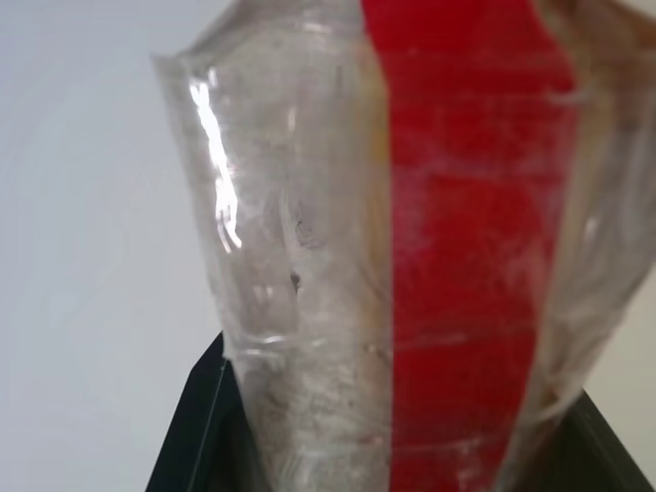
Q: Can you tell how far pixel 578,419 is from the camera? Report lengths in cm. Round it. Tell me briefly.
A: The depth is 7 cm.
Q: What's the depth of pixel 590,418 in this frame? Report lengths in cm. Round it. Tell me briefly.
A: Roughly 7 cm.
Q: Is pixel 193,400 more distant from the camera than 2.8 cm? (Y/N)
A: Y
Q: What's the spatial distance between pixel 578,419 and pixel 196,453? Report lengths in cm. Round it. Tell me briefly.
A: 6 cm or so.
